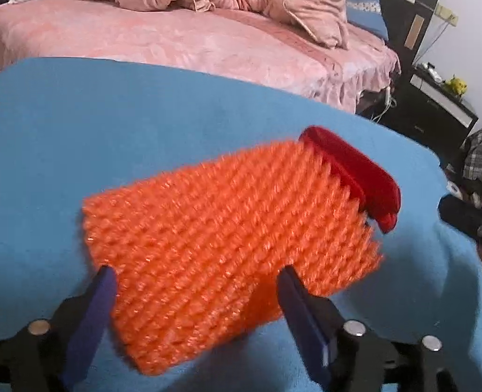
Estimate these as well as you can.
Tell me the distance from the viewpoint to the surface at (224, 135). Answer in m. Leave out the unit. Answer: 0.233
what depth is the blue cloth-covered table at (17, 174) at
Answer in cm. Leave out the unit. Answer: 14.9
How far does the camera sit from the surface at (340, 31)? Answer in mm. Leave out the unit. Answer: 874
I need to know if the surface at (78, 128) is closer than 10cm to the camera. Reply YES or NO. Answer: NO
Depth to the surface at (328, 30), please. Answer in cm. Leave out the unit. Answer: 83.9
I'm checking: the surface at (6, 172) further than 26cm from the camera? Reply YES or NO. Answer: NO
